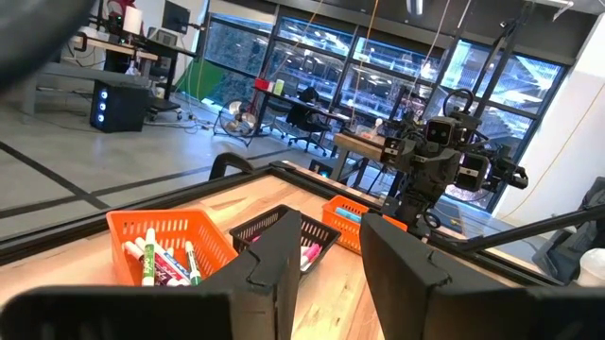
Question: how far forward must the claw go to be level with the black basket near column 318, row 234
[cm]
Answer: 33.3

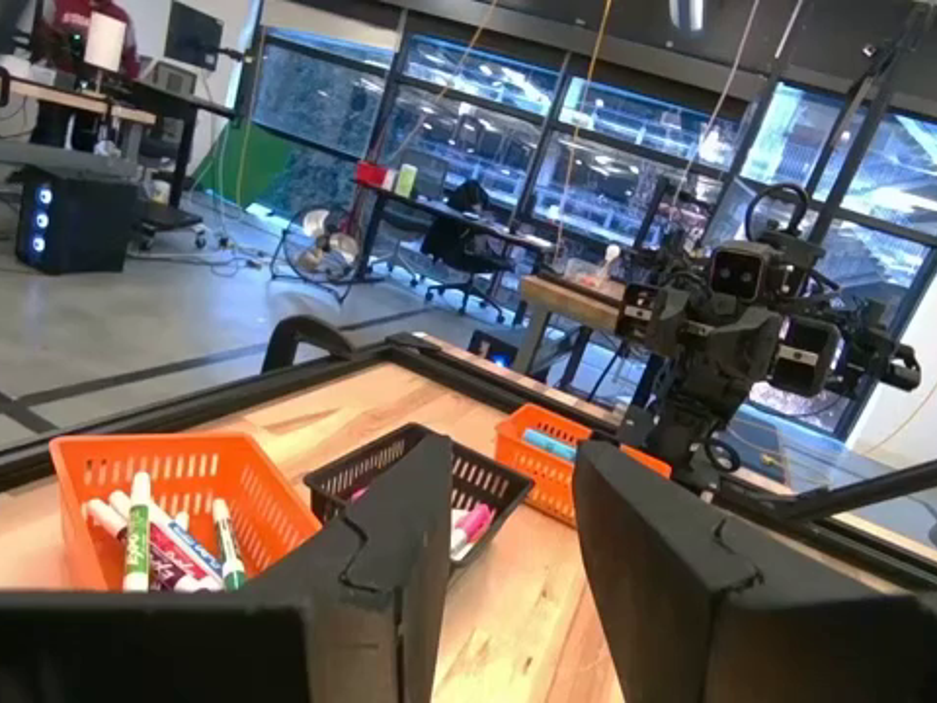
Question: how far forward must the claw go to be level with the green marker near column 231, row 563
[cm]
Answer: 17.6

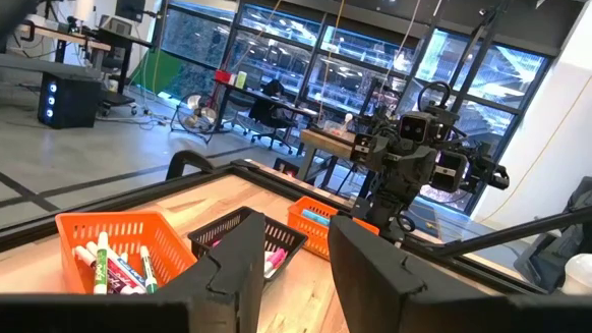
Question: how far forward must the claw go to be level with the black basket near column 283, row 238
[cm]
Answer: 33.3

